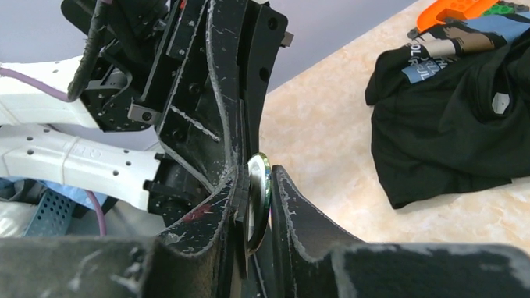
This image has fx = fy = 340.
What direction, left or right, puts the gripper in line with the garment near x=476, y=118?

Right.

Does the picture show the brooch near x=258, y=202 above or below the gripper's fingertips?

Below.

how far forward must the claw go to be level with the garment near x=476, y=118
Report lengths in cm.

17.1 centimetres.

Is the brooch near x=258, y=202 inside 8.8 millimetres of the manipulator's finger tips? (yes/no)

No.

